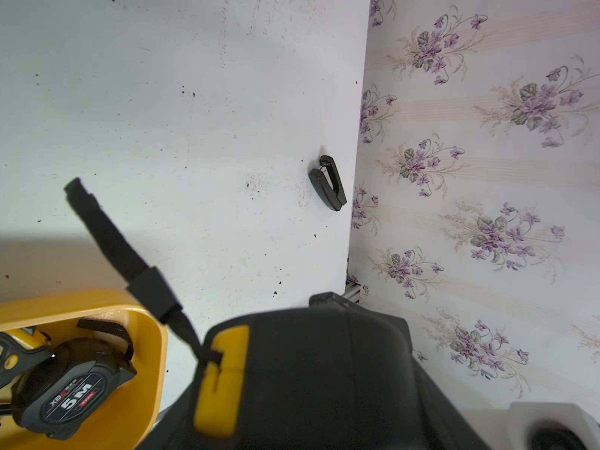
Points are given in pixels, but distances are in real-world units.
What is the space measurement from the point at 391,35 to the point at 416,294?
0.551 metres

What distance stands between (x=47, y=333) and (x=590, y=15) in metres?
0.763

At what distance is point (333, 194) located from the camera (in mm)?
476

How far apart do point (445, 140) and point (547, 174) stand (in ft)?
0.572

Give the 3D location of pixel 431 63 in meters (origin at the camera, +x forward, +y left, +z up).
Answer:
(0.490, -0.266, 0.306)

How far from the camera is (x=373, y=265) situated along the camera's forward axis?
66.2cm

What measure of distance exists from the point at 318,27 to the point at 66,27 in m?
0.321

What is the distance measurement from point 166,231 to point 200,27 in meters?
0.216

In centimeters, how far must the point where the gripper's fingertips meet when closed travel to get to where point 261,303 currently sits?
36.0

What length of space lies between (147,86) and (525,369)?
0.732m

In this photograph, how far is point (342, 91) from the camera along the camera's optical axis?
0.474 meters

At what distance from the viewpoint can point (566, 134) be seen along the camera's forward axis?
37.2 cm

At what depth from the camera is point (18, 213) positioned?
22.1 centimetres

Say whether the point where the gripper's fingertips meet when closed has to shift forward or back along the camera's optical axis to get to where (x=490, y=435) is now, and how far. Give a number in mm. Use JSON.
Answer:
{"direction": "forward", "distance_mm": 37}

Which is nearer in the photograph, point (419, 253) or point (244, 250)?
point (244, 250)

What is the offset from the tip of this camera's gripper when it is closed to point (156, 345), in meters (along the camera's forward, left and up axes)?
(0.175, 0.153, -0.066)

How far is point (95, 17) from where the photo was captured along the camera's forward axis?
0.740 feet

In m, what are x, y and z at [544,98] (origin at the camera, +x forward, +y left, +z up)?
(0.383, -0.399, 0.193)

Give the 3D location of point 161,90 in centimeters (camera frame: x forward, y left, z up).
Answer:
(27.0, 14.3, 13.1)

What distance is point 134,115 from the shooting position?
10.22 inches

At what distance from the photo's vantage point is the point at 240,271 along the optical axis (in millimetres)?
394

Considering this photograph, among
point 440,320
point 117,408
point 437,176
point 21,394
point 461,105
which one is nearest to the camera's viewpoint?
point 21,394

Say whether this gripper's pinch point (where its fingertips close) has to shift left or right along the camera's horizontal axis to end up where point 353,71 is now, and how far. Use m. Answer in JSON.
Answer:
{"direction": "right", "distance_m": 0.099}

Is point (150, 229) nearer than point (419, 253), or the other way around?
point (150, 229)

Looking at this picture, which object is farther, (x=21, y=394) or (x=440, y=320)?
(x=440, y=320)

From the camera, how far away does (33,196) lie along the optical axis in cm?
22.5

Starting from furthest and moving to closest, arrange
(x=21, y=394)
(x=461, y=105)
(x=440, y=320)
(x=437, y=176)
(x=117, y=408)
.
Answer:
(x=440, y=320) > (x=437, y=176) > (x=461, y=105) > (x=117, y=408) > (x=21, y=394)
